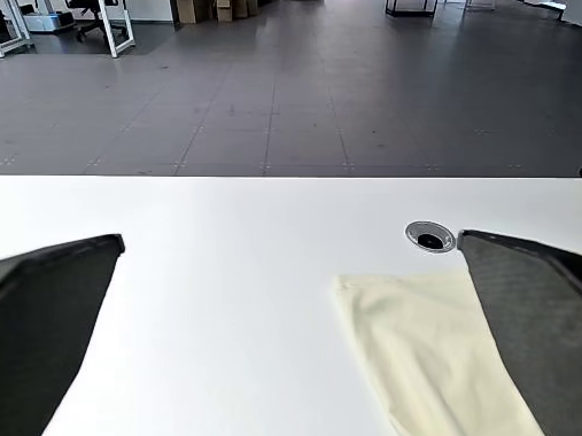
Depth reading at the surface at (419, 301)?

Roughly 35.5 cm

Need depth of the surface at (61, 372) from the camera.

Roughly 7.5 cm

Could you tell me how far apart the surface at (462, 403) and the surface at (274, 397) really are?

Roughly 15.2 cm

How much distance separates the camera from the surface at (274, 397)?

Roughly 27.7 cm

Need the farther of the surface at (546, 280) and the surface at (462, 403) from the camera.

The surface at (462, 403)

